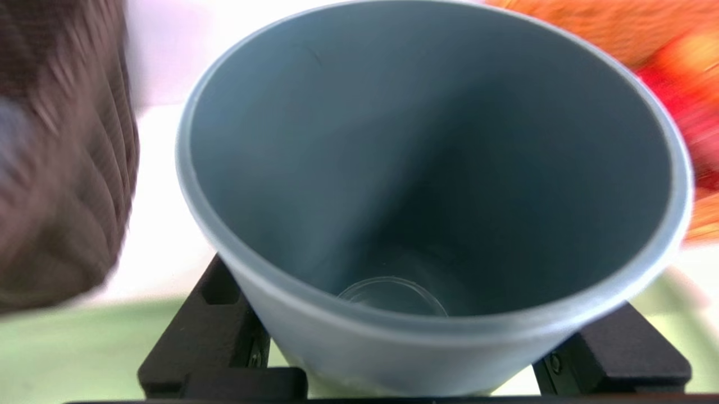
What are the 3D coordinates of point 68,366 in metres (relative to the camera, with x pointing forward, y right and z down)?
(0.183, -0.147, 0.086)

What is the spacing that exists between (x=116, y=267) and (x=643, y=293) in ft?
1.064

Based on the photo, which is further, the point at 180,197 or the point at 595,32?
the point at 595,32

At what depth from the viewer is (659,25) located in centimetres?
28.7

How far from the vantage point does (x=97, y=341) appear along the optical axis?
0.191 m

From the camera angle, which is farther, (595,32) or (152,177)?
(595,32)

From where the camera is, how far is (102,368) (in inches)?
7.24

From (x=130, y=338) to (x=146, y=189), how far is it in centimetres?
10.4

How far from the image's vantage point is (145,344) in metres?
0.192

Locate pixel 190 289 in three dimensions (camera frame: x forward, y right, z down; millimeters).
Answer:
(212, -97, 53)

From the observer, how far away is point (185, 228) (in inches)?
9.32

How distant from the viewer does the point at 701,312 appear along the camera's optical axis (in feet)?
0.727

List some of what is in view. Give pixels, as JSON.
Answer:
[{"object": "teal-grey cup", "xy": [427, 169]}]

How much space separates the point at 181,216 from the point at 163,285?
4.9 cm

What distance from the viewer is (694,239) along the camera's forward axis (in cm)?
24.8

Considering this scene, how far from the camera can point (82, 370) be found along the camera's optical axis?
183 millimetres

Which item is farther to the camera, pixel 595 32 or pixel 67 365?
pixel 595 32

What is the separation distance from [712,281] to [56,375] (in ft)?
1.277
